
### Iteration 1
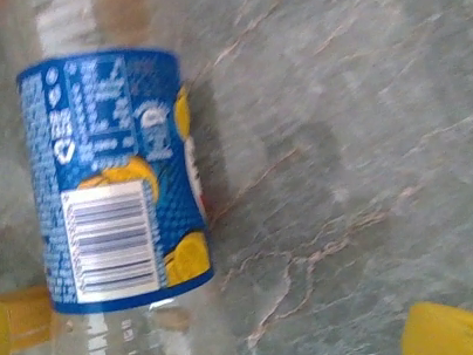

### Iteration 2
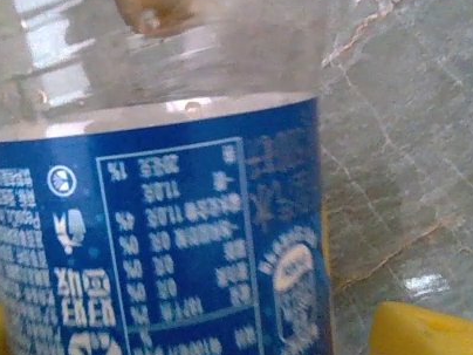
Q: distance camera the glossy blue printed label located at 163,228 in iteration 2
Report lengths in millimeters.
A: The camera depth at the glossy blue printed label located at 163,228 in iteration 2 is 53mm.
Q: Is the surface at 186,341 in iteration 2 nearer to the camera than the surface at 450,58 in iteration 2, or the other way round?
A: Of the surface at 450,58 in iteration 2 and the surface at 186,341 in iteration 2, the shallower in depth is the surface at 186,341 in iteration 2.
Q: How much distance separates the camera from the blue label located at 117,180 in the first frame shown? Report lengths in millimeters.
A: The distance between the lens and the blue label located at 117,180 in the first frame shown is 131mm.
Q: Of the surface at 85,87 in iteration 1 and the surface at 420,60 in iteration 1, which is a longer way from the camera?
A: As for the surface at 85,87 in iteration 1 and the surface at 420,60 in iteration 1, the farther away is the surface at 420,60 in iteration 1.
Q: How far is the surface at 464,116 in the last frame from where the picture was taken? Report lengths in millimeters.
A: The z-distance from the camera to the surface at 464,116 in the last frame is 109mm.
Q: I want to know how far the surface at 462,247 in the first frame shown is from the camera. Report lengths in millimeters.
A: The z-distance from the camera to the surface at 462,247 in the first frame shown is 176mm.
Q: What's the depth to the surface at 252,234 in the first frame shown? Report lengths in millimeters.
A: Measured from the camera, the surface at 252,234 in the first frame shown is 186mm away.
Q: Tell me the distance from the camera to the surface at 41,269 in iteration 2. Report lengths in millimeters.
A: The surface at 41,269 in iteration 2 is at a depth of 55mm.
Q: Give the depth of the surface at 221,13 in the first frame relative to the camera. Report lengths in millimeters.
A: From the look of it, the surface at 221,13 in the first frame is 183mm from the camera.
